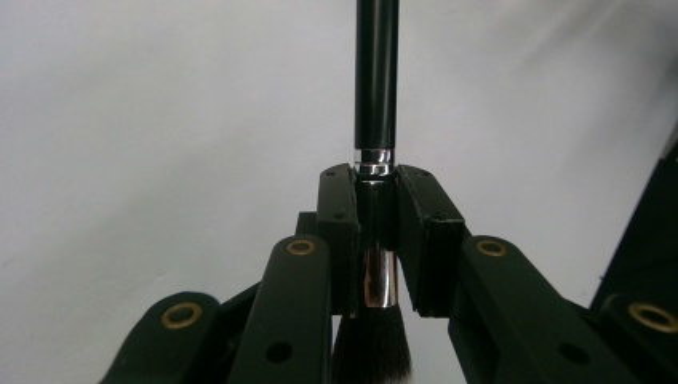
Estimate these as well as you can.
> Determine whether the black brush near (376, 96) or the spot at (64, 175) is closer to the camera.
Closer: the black brush near (376, 96)
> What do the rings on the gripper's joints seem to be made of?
Brass-coloured metal
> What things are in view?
A brush with a dark handle, black gripper jaws holding it, and a pale surface behind them.
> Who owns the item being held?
The photo can't tell me who owns it.
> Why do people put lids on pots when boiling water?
A lid traps heat, so the water boils faster.
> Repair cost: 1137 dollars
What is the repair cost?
1137 dollars
